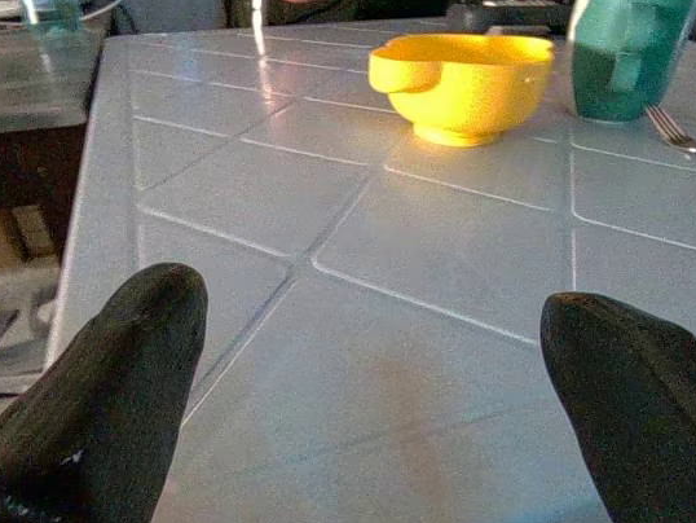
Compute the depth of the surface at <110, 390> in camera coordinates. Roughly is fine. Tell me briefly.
Around 63 millimetres.
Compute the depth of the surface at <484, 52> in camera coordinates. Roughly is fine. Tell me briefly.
Around 382 millimetres.
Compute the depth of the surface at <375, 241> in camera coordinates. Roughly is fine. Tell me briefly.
Around 242 millimetres.
